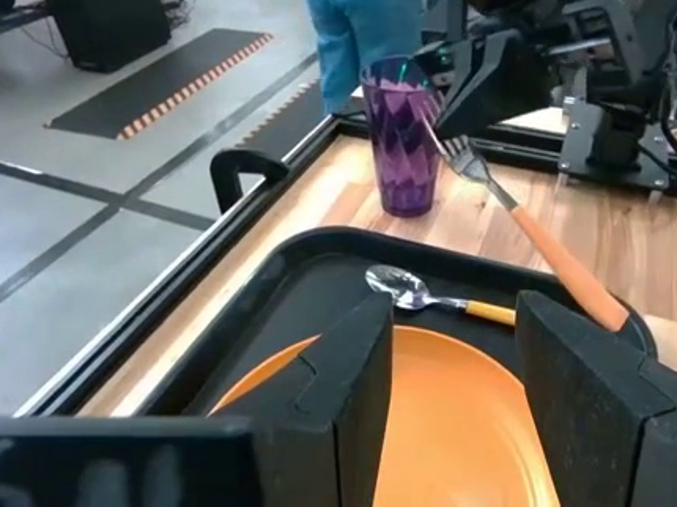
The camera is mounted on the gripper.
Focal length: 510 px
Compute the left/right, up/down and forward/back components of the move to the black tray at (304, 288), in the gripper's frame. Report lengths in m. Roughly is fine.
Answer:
The gripper should go 0.12 meters left, 0.17 meters down and 0.34 meters forward.
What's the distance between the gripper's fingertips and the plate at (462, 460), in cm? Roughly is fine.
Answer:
It's 28 centimeters.
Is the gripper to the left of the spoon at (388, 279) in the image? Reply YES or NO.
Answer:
NO
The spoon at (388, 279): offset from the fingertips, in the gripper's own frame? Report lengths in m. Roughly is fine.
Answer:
In the tool frame, the offset from the fingertips to the spoon at (388, 279) is 0.04 meters left, 0.15 meters down and 0.34 meters forward.
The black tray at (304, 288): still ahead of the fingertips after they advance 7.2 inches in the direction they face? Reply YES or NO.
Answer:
YES
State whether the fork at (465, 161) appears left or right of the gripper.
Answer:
For the fork at (465, 161), it's right.
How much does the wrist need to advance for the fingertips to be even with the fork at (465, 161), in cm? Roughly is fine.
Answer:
24 centimeters in the pointing direction.
